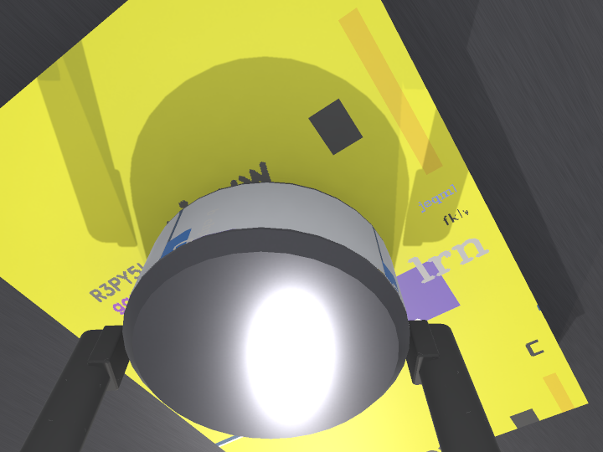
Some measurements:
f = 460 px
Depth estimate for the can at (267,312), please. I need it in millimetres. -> 124 mm.
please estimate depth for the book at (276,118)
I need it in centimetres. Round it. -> 13 cm.
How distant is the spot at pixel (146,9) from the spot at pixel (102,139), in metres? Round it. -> 0.04 m.
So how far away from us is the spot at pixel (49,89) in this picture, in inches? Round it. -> 5 in.
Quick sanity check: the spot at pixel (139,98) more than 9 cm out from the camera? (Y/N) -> Y.
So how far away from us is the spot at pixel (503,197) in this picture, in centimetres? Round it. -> 18 cm.
